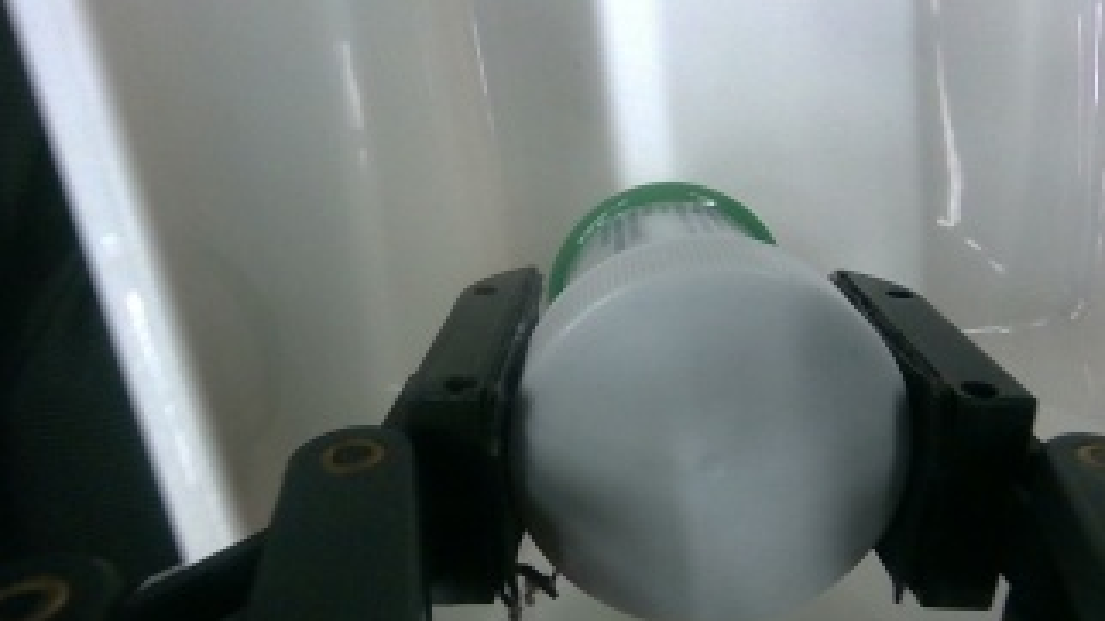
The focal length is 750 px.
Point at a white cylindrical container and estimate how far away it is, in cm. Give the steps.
Pixel: (708, 444)
Edges: (552, 559), (829, 282)
Span in pixels = √((829 − 552)² + (559 − 282)²) = 392 px
Physical span ≈ 4.3 cm
Distance from the camera = focal length × physical span / span in pixels = 750 × 4.3 / 392 = 8.2 cm
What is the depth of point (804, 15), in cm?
18.1
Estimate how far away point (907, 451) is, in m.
0.08
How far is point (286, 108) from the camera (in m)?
0.19
